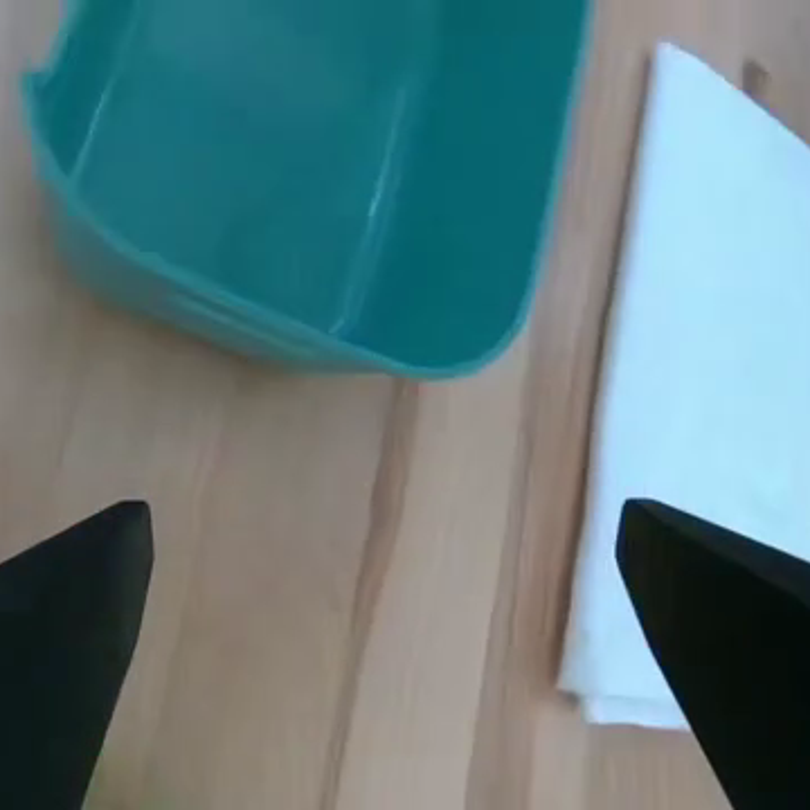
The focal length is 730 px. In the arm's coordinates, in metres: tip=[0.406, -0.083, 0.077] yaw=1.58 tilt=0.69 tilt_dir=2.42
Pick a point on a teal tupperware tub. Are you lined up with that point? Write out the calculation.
Teal tupperware tub: at (302, 147)
Where the gripper would land if lowered vertically: (214, 530)
Offset right in the image ≈ 0.021 m
Offset up in the image ≈ 0.103 m
Image right, in the arm's axes = (cos(yaw), sin(yaw)) = (cos(1.58), sin(1.58)) = (-0.009, 1.000)
Image up, in the arm's axes = (-sin(yaw), cos(yaw)) = (-1.000, -0.009)
Move = offset right · image right + offset up · image up = 0.021 · (-0.009, 1.000) + 0.103 · (-1.000, -0.009) = (-0.103, 0.020) m
Target = tip + move = (0.406, -0.083) + (-0.103, 0.020) = (0.303, -0.063) m
Length of the move = √((-0.103)² + 0.020²) = 0.105 m
Lined up (within 0.02 m)? 0.105 ≥ 0.02, so no
